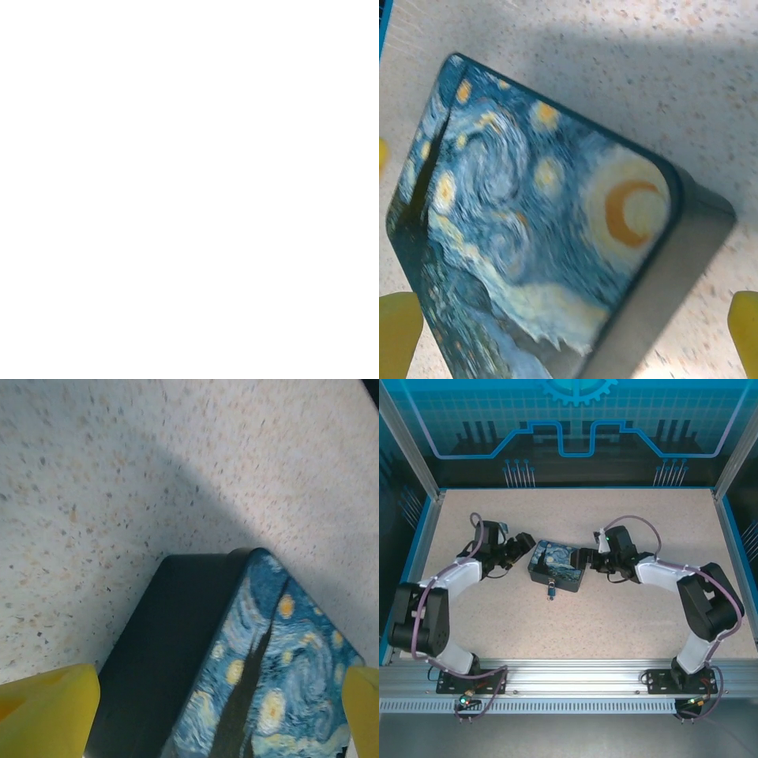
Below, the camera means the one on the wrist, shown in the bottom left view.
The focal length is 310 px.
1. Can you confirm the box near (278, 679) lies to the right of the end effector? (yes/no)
yes
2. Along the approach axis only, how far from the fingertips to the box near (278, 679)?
That'd be 5.1 cm.
